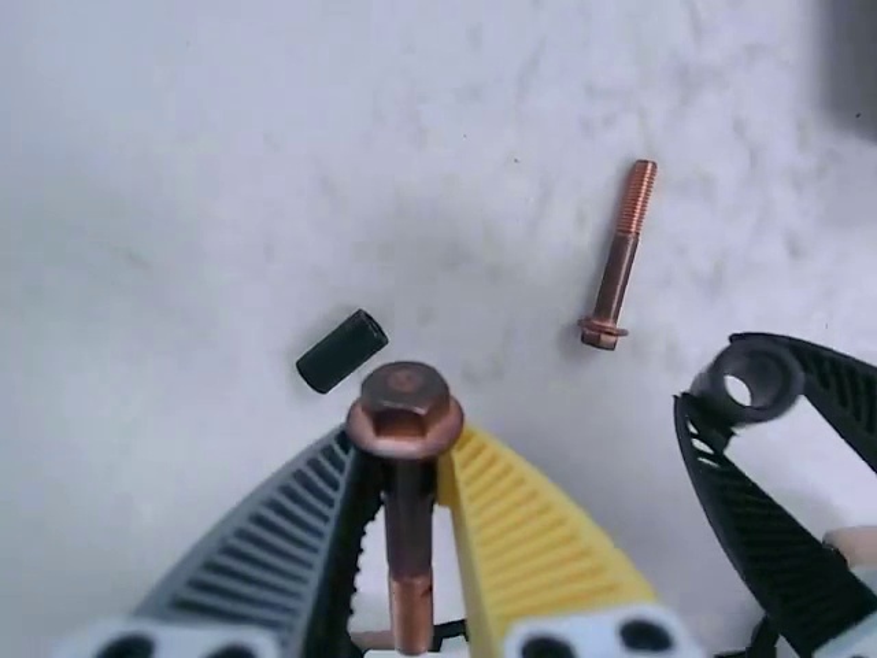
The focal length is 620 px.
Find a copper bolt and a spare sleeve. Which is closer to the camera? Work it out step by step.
Copper bolt: at (403, 410), depth ≈ 11.6 cm
Spare sleeve: at (341, 350), depth ≈ 24.4 cm
Compare the depths: 11.6 < 24.4
Closer: copper bolt
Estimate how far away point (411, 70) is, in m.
0.239
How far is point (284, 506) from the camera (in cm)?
9.7
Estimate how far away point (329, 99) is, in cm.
24.0
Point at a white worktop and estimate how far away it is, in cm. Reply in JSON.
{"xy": [207, 165], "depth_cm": 24.3}
